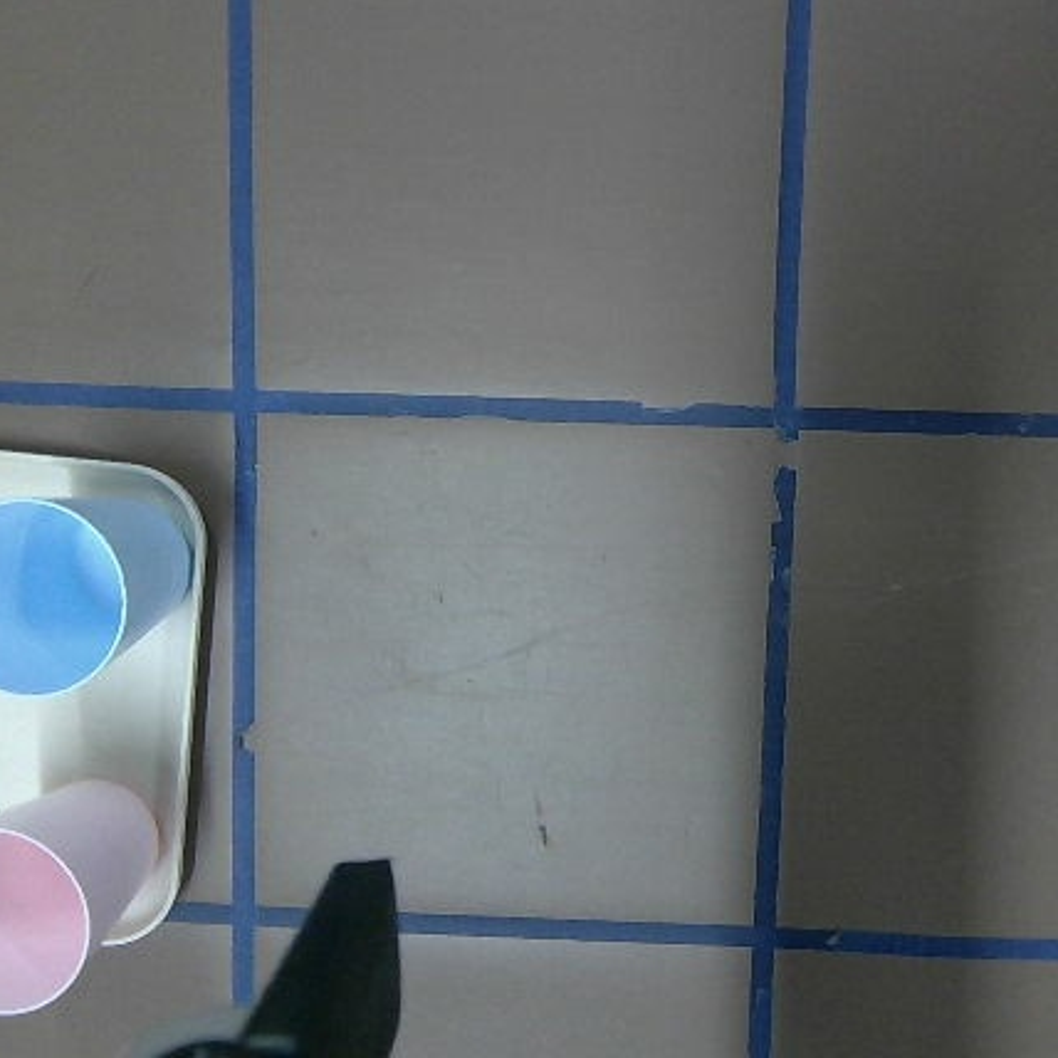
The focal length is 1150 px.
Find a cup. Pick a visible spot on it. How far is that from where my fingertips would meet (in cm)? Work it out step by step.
Where the fingertips would meet: at (740, 880), depth ≈ 16.0 cm
Cup: at (11, 898), depth ≈ 49.2 cm
Forward = object depth - fingertip depth = 49.2 - 16.0 = 33.2 cm
Right of the fingertips ≈ -28.8 cm
Down from the fingertips ≈ 12.7 cm
Straight-line distance = √(forward² + right² + down²) = √(33.2² + (-28.8)² + 12.7²) = 45.7 cm
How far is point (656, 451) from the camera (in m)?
0.507
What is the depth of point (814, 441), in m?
0.505
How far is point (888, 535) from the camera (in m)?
0.508
